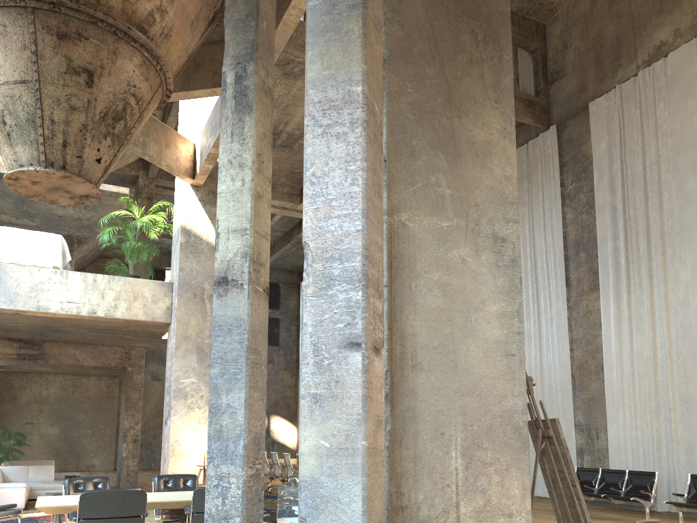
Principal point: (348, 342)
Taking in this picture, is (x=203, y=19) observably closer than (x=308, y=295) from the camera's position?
No

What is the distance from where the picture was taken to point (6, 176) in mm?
5261

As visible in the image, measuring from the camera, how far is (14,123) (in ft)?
16.8

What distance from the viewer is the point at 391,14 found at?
400 cm

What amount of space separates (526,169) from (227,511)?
1310cm

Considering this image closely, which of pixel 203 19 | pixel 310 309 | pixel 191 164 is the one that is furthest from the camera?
pixel 191 164

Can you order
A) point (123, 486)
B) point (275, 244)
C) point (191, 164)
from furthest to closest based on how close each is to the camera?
1. point (275, 244)
2. point (123, 486)
3. point (191, 164)

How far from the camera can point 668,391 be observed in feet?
35.9

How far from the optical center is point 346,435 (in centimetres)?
265

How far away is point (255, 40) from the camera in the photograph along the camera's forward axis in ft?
15.6

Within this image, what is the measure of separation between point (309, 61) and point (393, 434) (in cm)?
209

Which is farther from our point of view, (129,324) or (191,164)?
(129,324)

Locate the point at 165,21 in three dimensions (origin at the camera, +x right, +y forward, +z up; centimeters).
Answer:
(-168, 550, 295)

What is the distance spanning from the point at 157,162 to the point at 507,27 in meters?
6.57

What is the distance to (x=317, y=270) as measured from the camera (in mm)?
2822

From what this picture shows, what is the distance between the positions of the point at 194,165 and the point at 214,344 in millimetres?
6658

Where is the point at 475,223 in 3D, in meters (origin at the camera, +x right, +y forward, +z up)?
(0.86, 4.07, 0.81)

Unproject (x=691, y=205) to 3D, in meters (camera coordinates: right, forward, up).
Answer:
(6.21, 10.83, 2.47)

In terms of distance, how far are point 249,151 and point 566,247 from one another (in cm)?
1078

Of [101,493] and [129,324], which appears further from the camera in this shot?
[129,324]

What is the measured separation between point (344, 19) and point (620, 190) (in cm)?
1088

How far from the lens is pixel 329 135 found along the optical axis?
2.91 meters

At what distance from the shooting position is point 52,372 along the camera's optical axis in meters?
23.5
